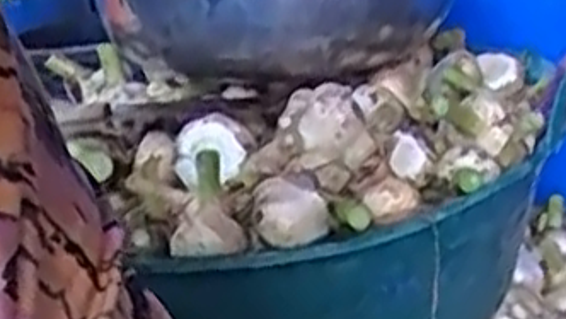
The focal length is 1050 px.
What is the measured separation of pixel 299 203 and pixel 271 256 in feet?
0.126

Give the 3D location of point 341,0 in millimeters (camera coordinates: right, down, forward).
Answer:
(44, -119, 786)

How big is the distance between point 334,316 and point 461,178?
0.138 meters

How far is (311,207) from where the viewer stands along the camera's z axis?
0.687 meters

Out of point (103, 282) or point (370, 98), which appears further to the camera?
point (370, 98)

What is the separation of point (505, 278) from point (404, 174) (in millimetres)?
275

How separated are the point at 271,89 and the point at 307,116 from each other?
20.6cm

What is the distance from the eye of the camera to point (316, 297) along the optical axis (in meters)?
0.766

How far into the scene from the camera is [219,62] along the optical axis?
2.681 ft

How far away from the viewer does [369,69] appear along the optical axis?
863 mm

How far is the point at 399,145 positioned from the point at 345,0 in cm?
13.2

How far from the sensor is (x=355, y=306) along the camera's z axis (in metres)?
0.750

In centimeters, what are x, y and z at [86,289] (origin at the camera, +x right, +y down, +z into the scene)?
(-5.1, 3.3, 27.6)

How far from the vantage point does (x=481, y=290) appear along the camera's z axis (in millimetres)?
948

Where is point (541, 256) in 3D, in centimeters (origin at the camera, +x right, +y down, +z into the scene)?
(26.9, 10.2, 108.4)

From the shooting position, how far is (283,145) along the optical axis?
0.762 meters

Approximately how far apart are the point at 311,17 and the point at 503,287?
1.032ft

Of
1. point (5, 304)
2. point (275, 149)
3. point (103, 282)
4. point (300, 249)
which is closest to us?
point (5, 304)

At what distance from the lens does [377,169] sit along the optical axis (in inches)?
27.53

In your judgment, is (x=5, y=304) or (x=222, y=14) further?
(x=222, y=14)

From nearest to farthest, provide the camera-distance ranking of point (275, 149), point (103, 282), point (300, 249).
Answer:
point (103, 282)
point (300, 249)
point (275, 149)

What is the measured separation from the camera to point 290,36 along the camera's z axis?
0.815 metres
